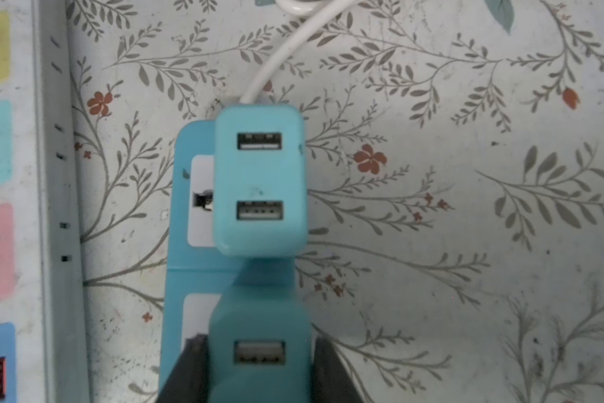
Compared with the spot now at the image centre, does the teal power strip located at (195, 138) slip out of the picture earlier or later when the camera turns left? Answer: later
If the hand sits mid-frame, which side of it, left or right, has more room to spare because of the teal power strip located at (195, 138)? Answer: right
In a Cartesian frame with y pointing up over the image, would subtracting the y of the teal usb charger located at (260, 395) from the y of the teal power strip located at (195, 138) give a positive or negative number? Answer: positive
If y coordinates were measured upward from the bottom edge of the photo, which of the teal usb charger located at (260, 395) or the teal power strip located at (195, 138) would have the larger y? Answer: the teal power strip
